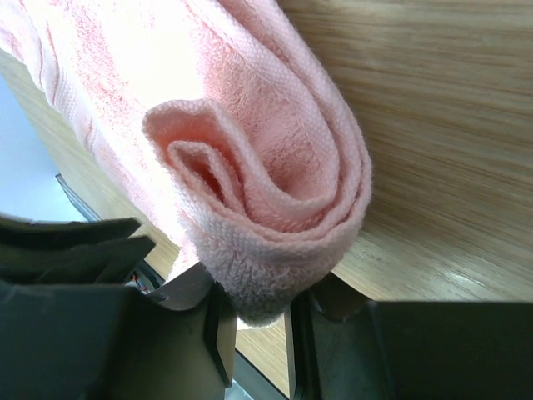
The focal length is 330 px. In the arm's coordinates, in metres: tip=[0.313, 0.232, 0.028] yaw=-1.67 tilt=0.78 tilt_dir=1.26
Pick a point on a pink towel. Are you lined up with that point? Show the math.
Pink towel: pixel (201, 102)
Where the gripper would land if it went straight down: (293, 215)
Gap right in the image ≈ -0.003 m
Gap up in the image ≈ 0.072 m
Image right, in the arm's axes = (cos(yaw), sin(yaw)) = (cos(-1.67), sin(-1.67)) = (-0.099, -0.995)
Image up, in the arm's axes = (-sin(yaw), cos(yaw)) = (0.995, -0.099)
Move = gap right * image right + gap up * image up = -0.003 * (-0.099, -0.995) + 0.072 * (0.995, -0.099) = (0.072, -0.004) m
New position = tip + move = (0.313, 0.232) + (0.072, -0.004) = (0.385, 0.228) m
Distance to move = sqrt(0.072^2 + (-0.004)^2) = 0.072 m
Lined up (within 0.02 m)? 0.072 >= 0.02, so no
